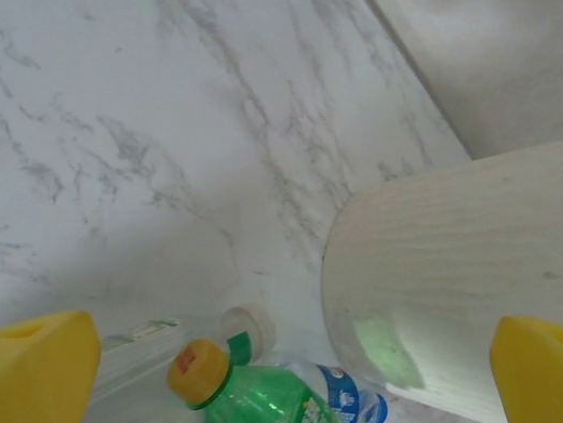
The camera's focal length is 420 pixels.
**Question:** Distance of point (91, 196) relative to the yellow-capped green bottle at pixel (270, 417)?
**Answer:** 16.8 cm

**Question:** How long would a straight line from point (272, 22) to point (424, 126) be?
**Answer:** 27.8 cm

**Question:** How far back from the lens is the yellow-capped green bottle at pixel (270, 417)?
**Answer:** 22.1 cm

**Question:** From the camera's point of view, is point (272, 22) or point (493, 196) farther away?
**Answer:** point (272, 22)

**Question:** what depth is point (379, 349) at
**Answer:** 35.6 cm

